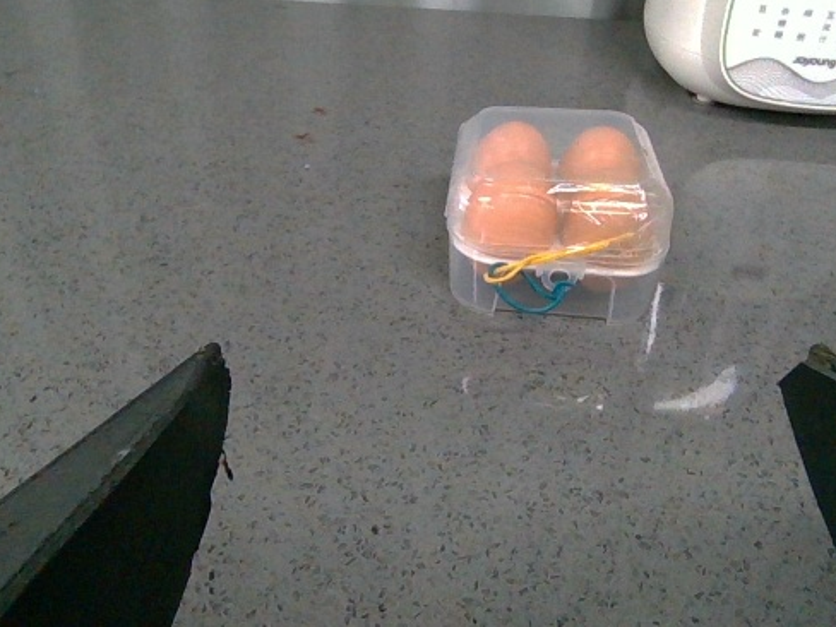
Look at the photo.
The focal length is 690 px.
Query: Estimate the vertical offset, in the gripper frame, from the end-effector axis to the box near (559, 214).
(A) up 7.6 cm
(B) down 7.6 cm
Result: B
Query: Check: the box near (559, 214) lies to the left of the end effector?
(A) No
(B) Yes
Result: A
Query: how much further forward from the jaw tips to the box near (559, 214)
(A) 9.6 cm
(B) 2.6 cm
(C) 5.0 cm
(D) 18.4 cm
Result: D
